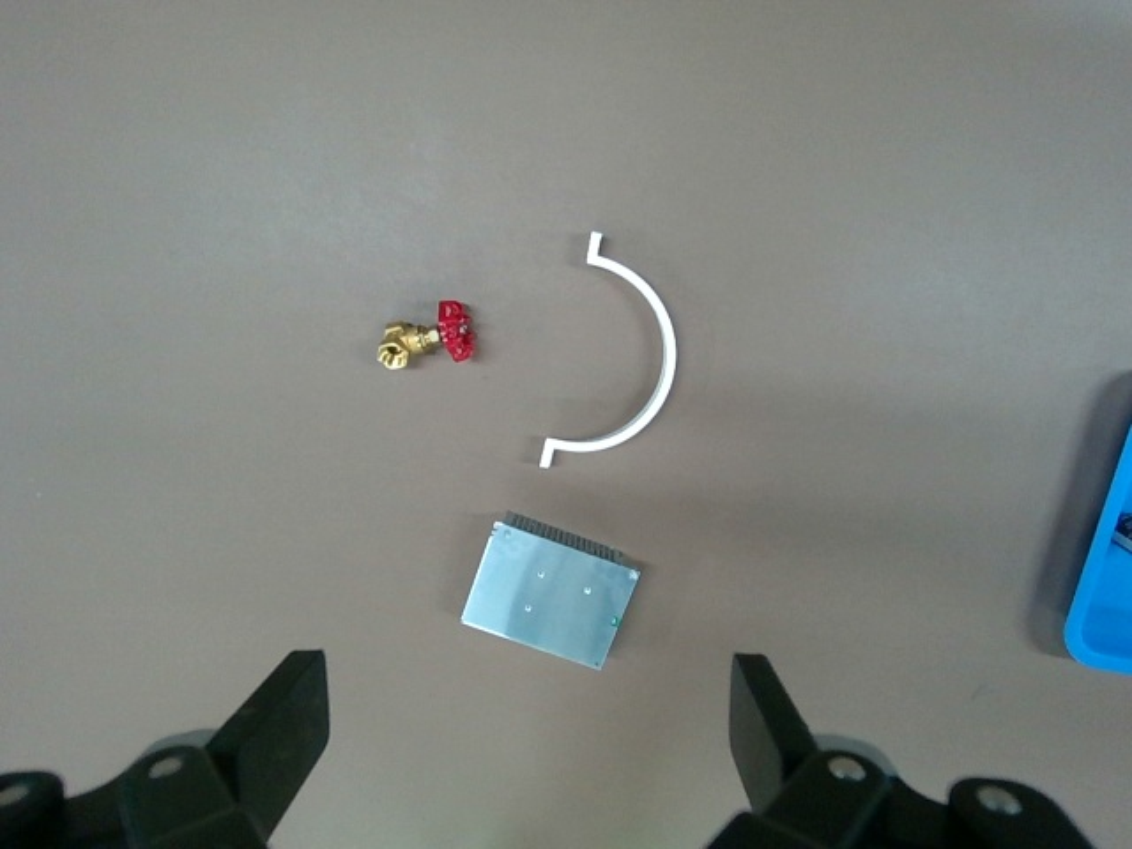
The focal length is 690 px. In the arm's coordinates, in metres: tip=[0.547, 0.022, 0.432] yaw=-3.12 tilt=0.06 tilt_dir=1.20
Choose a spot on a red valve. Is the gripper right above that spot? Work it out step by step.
Red valve: at (453, 322)
Where the gripper would land: (571, 431)
Offset right in the image ≈ -0.090 m
Offset up in the image ≈ 0.095 m
Image right, in the arm's axes = (cos(yaw), sin(yaw)) = (cos(-3.12), sin(-3.12)) = (-1.000, -0.022)
Image up, in the arm's axes = (-sin(yaw), cos(yaw)) = (0.022, -1.000)
Move = offset right * image right + offset up * image up = -0.090 * (-1.000, -0.022) + 0.095 * (0.022, -1.000) = (0.092, -0.093) m
New position = tip + move = (0.547, 0.022) + (0.092, -0.093) = (0.639, -0.071) m
Length of the move = sqrt(0.092^2 + (-0.093)^2) = 0.131 m
Lined up (within 0.02 m)? 0.131 >= 0.02, so no
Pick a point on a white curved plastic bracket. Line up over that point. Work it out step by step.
White curved plastic bracket: at (639, 423)
Where the gripper would land: (571, 431)
Offset right in the image ≈ 0.057 m
Offset up in the image ≈ 0.009 m
Image right, in the arm's axes = (cos(yaw), sin(yaw)) = (cos(-3.12), sin(-3.12)) = (-1.000, -0.022)
Image up, in the arm's axes = (-sin(yaw), cos(yaw)) = (0.022, -1.000)
Move = offset right * image right + offset up * image up = 0.057 * (-1.000, -0.022) + 0.009 * (0.022, -1.000) = (-0.057, -0.010) m
New position = tip + move = (0.547, 0.022) + (-0.057, -0.010) = (0.490, 0.012) m
Length of the move = sqrt((-0.057)^2 + (-0.010)^2) = 0.058 m
Lined up to begin with (within 0.02 m)? 0.058 >= 0.02, so no
